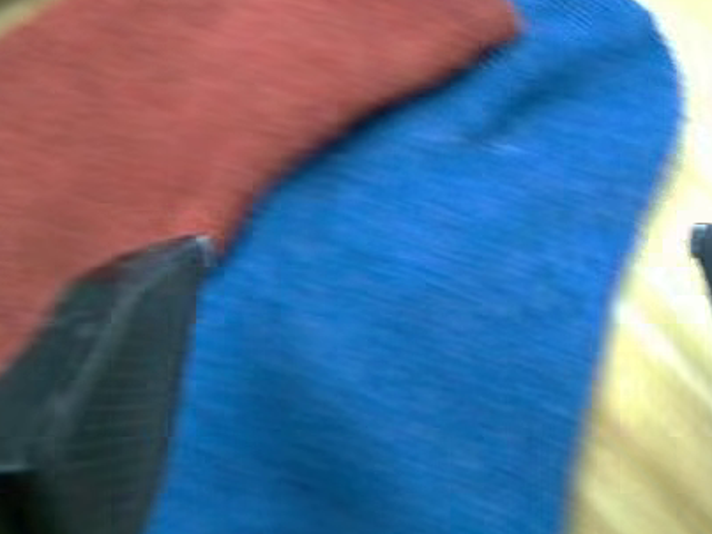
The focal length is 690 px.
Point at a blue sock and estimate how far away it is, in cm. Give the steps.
Position in the image: (403, 315)
Endpoints: (233, 250), (600, 349)
Size in the image = √((600 − 233)² + (349 − 250)²) = 380 px
Physical size ≈ 7.2 cm
Depth = focal length × physical size / size in the image = 690 × 7.2 / 380 = 13.1 cm
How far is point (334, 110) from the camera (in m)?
0.145
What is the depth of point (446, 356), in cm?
12.4
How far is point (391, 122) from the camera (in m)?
0.149
